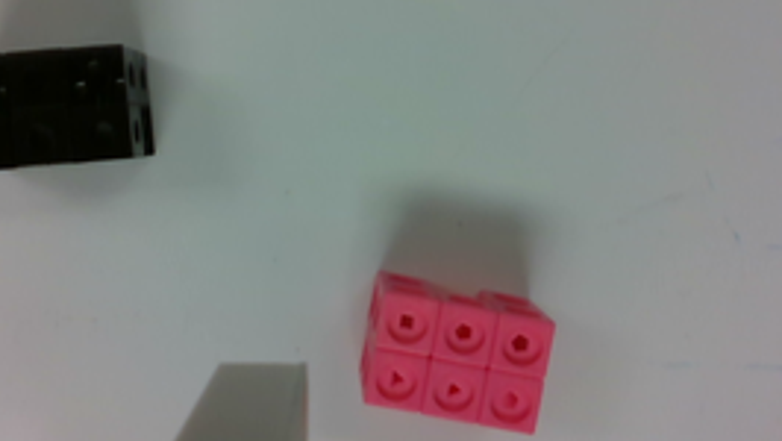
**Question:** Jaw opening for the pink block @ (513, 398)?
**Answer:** approximately 1.8 cm

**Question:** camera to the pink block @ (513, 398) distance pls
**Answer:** approximately 30.8 cm

